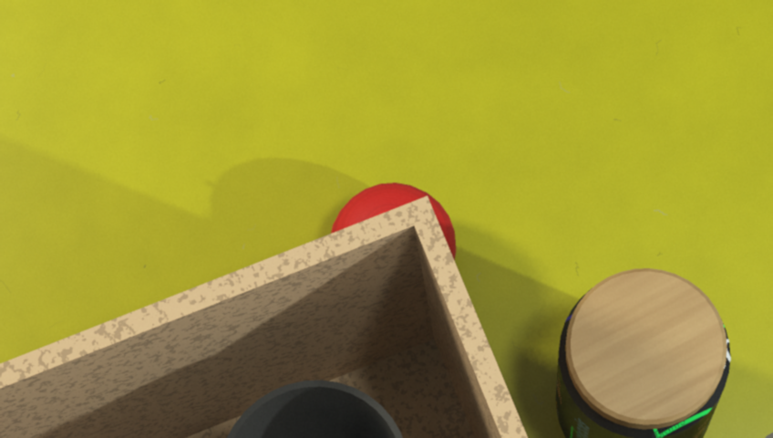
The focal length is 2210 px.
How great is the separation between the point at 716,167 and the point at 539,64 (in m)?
0.111

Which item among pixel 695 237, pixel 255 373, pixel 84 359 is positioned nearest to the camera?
pixel 84 359

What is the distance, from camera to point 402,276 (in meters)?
1.026

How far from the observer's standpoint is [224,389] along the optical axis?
109.6 centimetres

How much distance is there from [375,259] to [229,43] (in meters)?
0.277

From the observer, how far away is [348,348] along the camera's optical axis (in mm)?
1114

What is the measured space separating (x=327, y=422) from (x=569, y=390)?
0.114m

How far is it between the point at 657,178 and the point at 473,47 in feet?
0.407

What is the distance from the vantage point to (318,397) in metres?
1.002

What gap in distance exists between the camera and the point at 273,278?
95.5cm

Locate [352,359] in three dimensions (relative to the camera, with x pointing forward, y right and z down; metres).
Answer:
(1.138, -0.018, 0.072)

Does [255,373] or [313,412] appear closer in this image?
[313,412]

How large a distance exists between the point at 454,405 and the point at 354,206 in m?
0.117

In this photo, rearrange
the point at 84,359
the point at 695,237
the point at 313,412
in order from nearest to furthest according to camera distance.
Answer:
the point at 84,359
the point at 313,412
the point at 695,237

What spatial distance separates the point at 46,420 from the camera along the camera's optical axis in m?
1.024

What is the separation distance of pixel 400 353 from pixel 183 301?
9.18 inches

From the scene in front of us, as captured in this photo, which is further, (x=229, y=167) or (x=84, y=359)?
(x=229, y=167)

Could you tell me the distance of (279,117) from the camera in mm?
1208

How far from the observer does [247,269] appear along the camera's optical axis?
95.6cm

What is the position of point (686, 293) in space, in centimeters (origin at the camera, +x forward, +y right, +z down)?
(102.7, 13.9, 3.4)

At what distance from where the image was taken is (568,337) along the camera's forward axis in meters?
1.026

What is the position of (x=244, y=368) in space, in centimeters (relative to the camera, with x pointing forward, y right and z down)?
(107.3, -6.9, 7.2)
